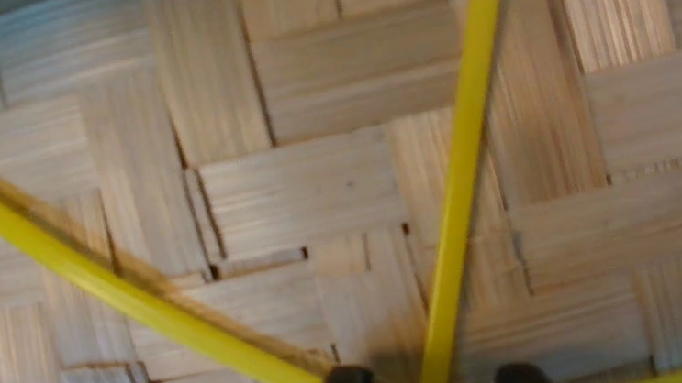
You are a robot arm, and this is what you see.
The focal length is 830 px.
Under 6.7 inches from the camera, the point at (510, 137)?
Yes.
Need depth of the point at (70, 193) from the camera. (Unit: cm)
13.1 centimetres.
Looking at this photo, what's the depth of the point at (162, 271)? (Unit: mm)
129 millimetres.
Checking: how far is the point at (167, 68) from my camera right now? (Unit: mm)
126 millimetres.
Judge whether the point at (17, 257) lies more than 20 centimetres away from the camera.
No.
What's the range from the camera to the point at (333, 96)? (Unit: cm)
12.3 centimetres.
